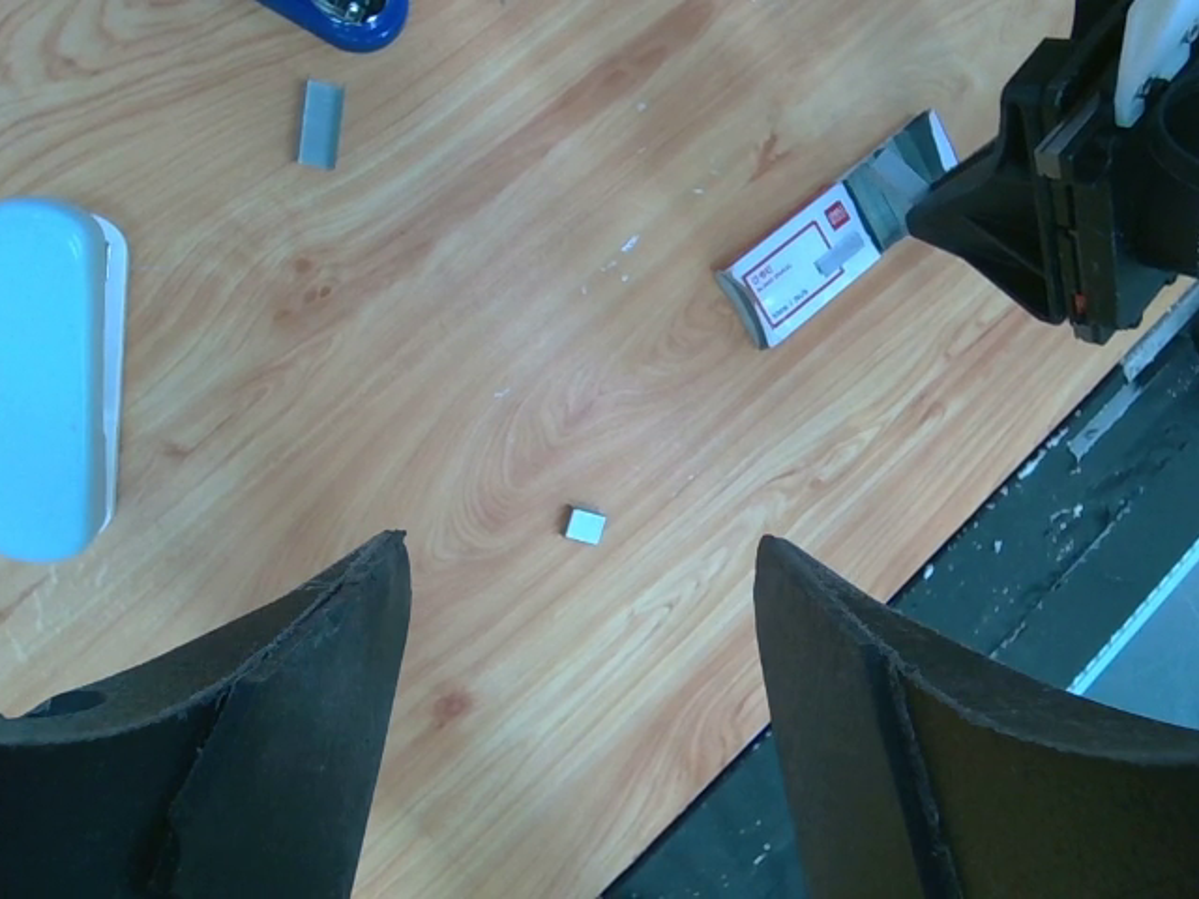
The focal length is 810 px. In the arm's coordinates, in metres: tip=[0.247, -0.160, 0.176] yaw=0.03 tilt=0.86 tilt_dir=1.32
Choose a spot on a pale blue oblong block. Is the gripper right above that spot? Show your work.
Pale blue oblong block: at (47, 373)
Going straight down, the gripper lands at: (448, 469)
Gap right in the picture: about -0.118 m
Gap up in the picture: about 0.034 m
Picture right, in the arm's axes = (cos(yaw), sin(yaw)) = (cos(0.03), sin(0.03)) = (1.000, 0.030)
Picture up, in the arm's axes = (-sin(yaw), cos(yaw)) = (-0.030, 1.000)
Move = gap right * picture right + gap up * picture up = -0.118 * (1.000, 0.030) + 0.034 * (-0.030, 1.000) = (-0.119, 0.030) m
Goal = tip + move = (0.247, -0.160) + (-0.119, 0.030) = (0.128, -0.130) m
Distance to move = sqrt((-0.119)^2 + 0.030^2) = 0.123 m
Lined up (within 0.02 m)? 0.123 >= 0.02, so no
